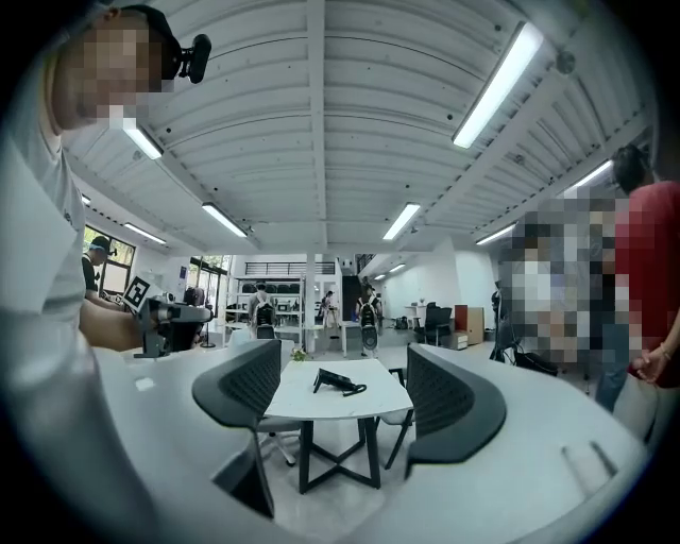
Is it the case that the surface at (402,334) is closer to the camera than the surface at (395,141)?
No.

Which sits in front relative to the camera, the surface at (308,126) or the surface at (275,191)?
The surface at (308,126), by the look of it.

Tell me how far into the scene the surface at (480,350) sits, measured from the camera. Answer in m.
I'd estimate 2.55 m.

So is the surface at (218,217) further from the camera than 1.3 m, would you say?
Yes.

